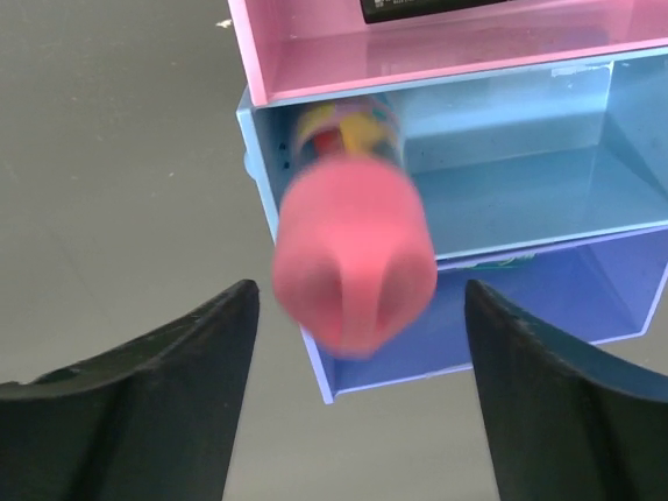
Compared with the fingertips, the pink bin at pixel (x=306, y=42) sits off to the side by 2.3 cm left.
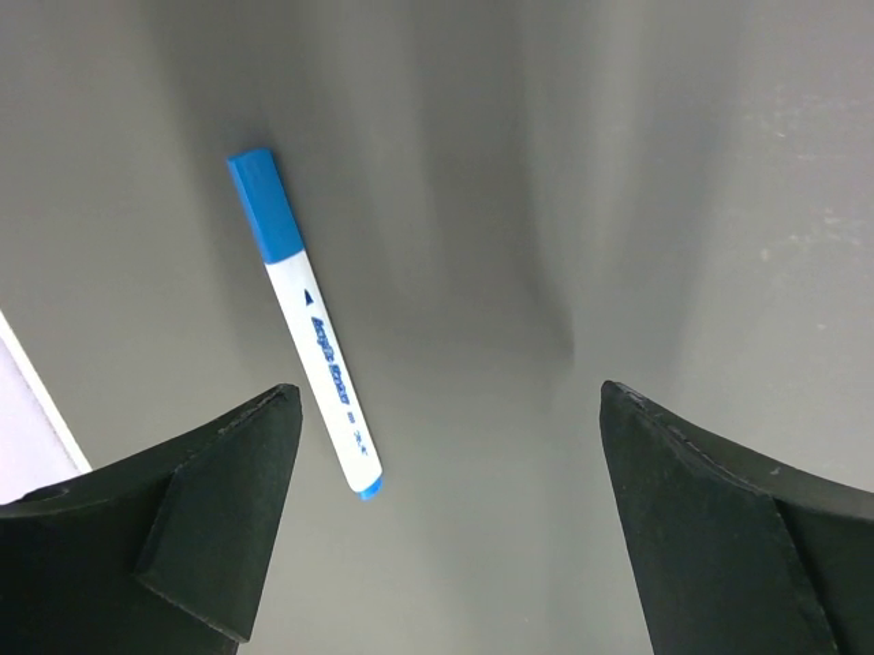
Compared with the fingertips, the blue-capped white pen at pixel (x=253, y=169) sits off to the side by 5.3 cm left.
